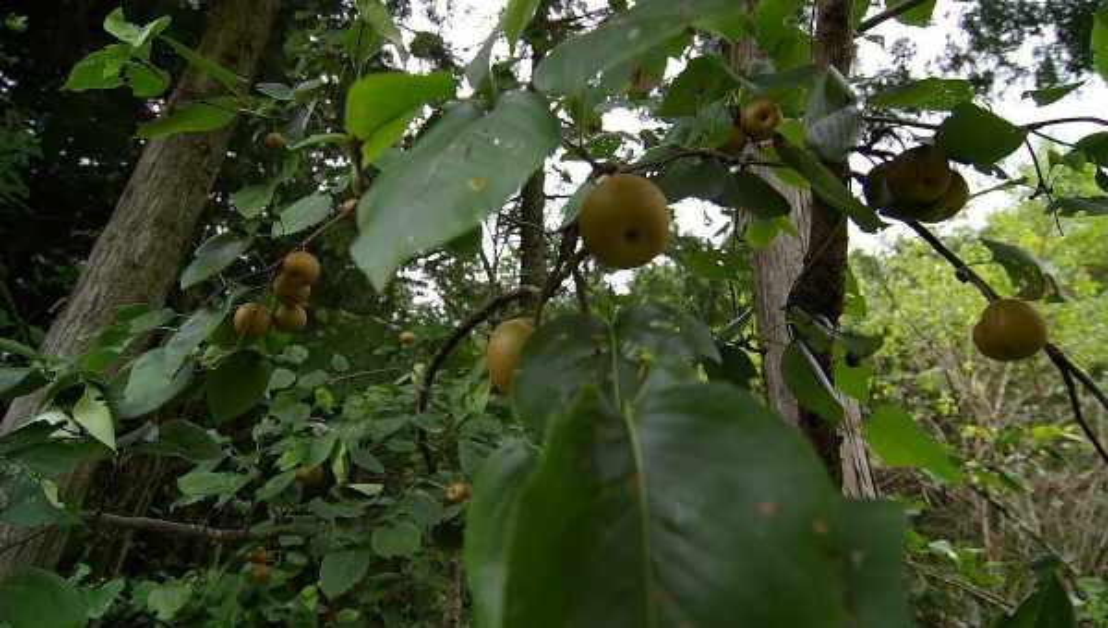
Jaw opening for the brown speckled fruit @ (625,220)? [cm] Just the number.
3
how wide would u say the thin branch @ (185,529) is
[cm] Just the number.
1
what is distance of the large green leaf @ (451,180) to the camera
[cm] Just the number.
29
hey which is further back, the thin branch @ (185,529) or the brown speckled fruit @ (625,220)
thin branch
Tell me the distance from the camera to the fruit cluster @ (916,187). [cm] Just the number.
44
